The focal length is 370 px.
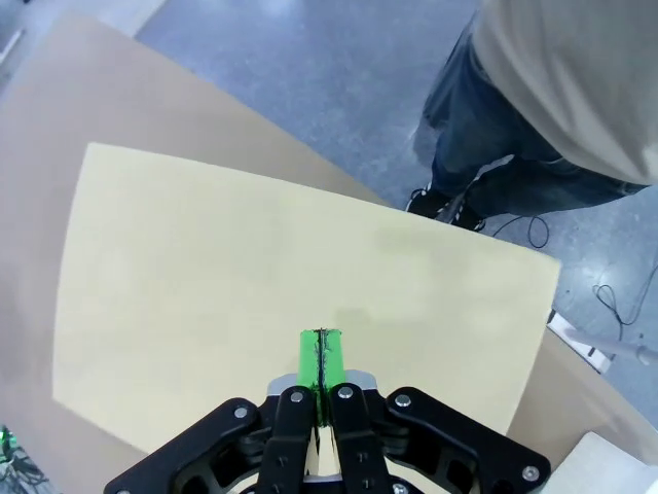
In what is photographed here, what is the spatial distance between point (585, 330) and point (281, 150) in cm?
131.5

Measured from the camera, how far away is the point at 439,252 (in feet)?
0.656

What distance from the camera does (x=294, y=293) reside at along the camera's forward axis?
20.9cm

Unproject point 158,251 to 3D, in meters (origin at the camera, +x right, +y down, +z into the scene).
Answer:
(-0.108, -0.002, 0.218)

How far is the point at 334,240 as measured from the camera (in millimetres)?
207

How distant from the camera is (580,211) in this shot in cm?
113.6

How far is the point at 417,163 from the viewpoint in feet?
4.119

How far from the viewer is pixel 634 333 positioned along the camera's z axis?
1.093m

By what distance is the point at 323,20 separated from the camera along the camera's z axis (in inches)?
51.49

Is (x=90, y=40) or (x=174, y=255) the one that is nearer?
(x=174, y=255)

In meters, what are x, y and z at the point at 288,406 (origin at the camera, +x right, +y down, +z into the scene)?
(-0.012, 0.043, 0.099)

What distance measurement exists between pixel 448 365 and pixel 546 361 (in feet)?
0.616

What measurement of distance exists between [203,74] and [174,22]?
1.305 feet

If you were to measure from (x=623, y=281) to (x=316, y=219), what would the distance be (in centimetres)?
145.5

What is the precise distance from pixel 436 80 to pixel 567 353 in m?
1.159

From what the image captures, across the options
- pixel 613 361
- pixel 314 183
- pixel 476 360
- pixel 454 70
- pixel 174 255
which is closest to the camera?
pixel 476 360

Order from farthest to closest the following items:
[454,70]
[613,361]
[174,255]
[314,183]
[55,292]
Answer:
[613,361], [454,70], [55,292], [314,183], [174,255]

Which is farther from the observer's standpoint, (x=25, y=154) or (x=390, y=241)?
(x=25, y=154)

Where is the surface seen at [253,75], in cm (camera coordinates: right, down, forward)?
(-29.6, -69.5, 131.7)

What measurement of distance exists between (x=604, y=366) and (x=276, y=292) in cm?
144.9

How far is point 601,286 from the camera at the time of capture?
3.666 feet

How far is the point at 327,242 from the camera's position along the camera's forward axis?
207 millimetres
